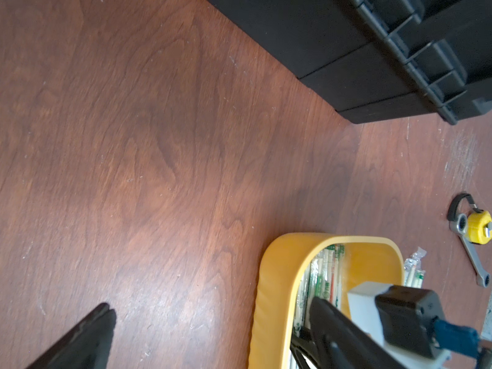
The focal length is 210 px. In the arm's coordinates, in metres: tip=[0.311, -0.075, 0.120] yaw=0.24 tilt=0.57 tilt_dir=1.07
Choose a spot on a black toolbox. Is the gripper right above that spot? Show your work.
Black toolbox: pixel (429, 42)
Where the gripper would land: (170, 239)
Error right in the picture ≈ 0.150 m
Error up in the picture ≈ 0.136 m
Picture right, in the arm's axes = (cos(yaw), sin(yaw)) = (cos(0.24), sin(0.24)) = (0.971, 0.238)
Picture up, in the arm's axes = (-sin(yaw), cos(yaw)) = (-0.238, 0.971)
Move = error right * picture right + error up * picture up = 0.150 * (0.971, 0.238) + 0.136 * (-0.238, 0.971) = (0.113, 0.168) m
New position = tip + move = (0.311, -0.075) + (0.113, 0.168) = (0.424, 0.093) m
Distance to move = sqrt(0.113^2 + 0.168^2) = 0.202 m
Lined up (within 0.02 m)? 0.202 >= 0.02, so no
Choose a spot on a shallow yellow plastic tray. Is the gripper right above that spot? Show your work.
Shallow yellow plastic tray: pixel (374, 262)
Where the gripper would land: (170, 239)
Error right in the picture ≈ 0.235 m
Error up in the picture ≈ -0.043 m
Picture right, in the arm's axes = (cos(yaw), sin(yaw)) = (cos(0.24), sin(0.24)) = (0.971, 0.238)
Picture up, in the arm's axes = (-sin(yaw), cos(yaw)) = (-0.238, 0.971)
Move = error right * picture right + error up * picture up = 0.235 * (0.971, 0.238) + (-0.043) * (-0.238, 0.971) = (0.238, 0.014) m
New position = tip + move = (0.311, -0.075) + (0.238, 0.014) = (0.549, -0.061) m
Distance to move = sqrt(0.238^2 + 0.014^2) = 0.238 m
Lined up (within 0.02 m)? 0.238 >= 0.02, so no
